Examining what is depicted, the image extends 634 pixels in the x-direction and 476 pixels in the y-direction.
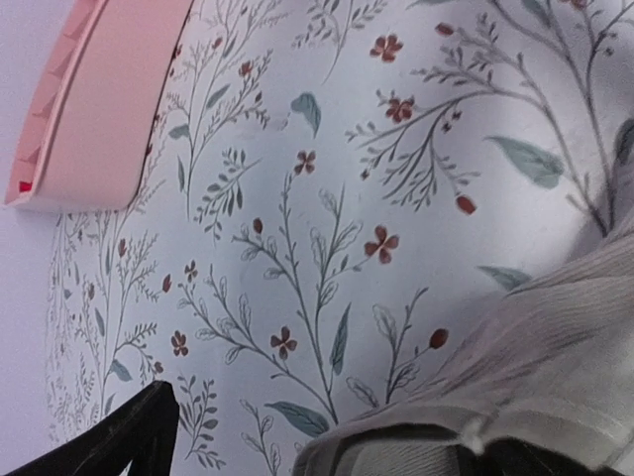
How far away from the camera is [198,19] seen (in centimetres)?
24.3

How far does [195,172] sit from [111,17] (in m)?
0.146

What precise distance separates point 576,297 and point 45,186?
0.276m

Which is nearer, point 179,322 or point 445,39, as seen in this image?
point 445,39

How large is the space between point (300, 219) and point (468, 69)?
0.325ft

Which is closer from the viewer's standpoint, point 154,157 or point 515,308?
point 515,308

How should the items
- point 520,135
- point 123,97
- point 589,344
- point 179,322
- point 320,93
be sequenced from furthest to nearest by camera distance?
point 123,97 > point 179,322 > point 320,93 > point 520,135 > point 589,344

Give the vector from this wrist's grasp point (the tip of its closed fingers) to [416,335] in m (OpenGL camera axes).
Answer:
(0.038, 0.014, -0.024)

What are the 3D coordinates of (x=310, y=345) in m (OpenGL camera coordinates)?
(-0.002, -0.048, -0.140)

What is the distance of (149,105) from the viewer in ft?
0.760

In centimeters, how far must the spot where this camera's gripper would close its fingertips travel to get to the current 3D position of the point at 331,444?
4.8

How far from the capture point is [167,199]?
21.2cm

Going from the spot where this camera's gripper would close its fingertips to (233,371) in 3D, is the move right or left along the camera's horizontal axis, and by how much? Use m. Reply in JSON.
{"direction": "left", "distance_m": 0.042}

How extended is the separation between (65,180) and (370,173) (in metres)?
0.193

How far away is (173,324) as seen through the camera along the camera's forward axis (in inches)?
7.51

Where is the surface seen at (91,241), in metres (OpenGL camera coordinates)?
(-0.215, -0.008, -0.279)

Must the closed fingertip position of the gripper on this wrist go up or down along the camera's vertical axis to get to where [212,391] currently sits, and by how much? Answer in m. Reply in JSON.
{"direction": "down", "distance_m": 0.035}

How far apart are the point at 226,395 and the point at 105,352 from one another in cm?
15.5

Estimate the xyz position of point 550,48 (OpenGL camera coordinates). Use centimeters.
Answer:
(9.7, 7.6, -10.1)

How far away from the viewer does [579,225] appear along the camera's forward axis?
92 millimetres

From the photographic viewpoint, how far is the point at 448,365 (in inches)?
4.24

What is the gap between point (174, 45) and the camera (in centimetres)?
24.6

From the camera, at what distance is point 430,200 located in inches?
4.82

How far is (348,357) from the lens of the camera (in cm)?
13.0

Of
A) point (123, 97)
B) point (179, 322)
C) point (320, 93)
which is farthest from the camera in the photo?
point (123, 97)

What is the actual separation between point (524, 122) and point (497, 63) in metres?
0.029

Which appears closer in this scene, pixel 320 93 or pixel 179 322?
pixel 320 93
